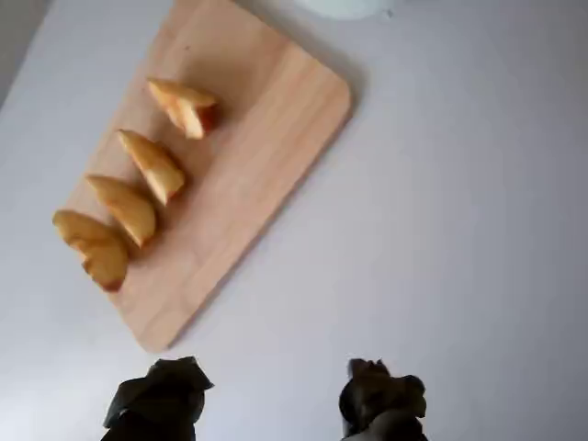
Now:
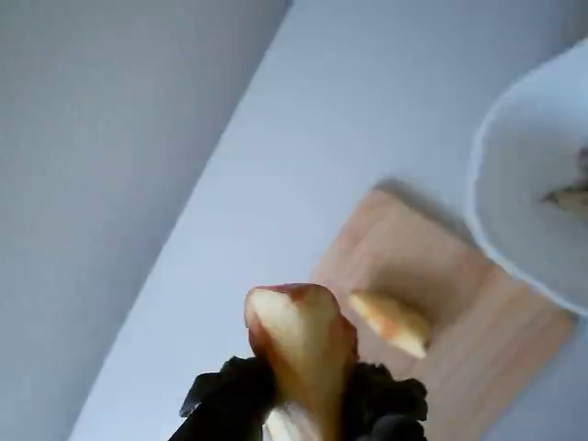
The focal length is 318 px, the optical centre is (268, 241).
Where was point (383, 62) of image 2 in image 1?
out of view
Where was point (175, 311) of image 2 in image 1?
[24, 182]
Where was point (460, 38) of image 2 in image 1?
out of view
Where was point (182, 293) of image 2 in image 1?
[31, 161]
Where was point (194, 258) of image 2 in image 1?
[43, 120]
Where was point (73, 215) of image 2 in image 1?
out of view
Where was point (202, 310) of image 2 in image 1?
[46, 176]
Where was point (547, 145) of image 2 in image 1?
out of view
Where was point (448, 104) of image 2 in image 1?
out of view
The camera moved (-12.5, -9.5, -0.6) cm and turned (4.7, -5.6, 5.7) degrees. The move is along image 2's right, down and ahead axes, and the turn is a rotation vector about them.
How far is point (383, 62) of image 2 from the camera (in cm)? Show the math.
In image 1: out of view, so can't triangulate
Estimated depth: about 25.7 cm
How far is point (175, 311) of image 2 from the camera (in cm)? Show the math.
In image 1: (24, 182)
Lens distortion: small
Without the rotation = (24, 182) rotated by (-4.7, 5.6, -5.7) degrees = (69, 233)
Shift in x = 69 - 175 = -106 px
Pixels from centre = 69 - 268 = -199 px
Depth = (focal length * move right - pixels from centre * move ahead) / shift = (318 * (-12.5) - (-199) * (-0.6)) / (-106) = (-3975 - 119.4) / (-106) = -4094.4 / (-106) = 38.6 cm
